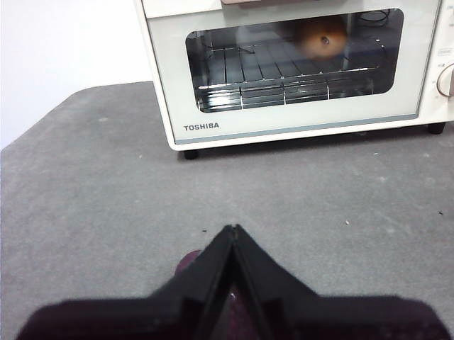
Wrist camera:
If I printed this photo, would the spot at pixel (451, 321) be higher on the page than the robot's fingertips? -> no
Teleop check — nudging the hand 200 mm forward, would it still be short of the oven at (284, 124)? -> yes
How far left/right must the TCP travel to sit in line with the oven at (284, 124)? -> 61 mm to the right
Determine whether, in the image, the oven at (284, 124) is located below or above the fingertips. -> above
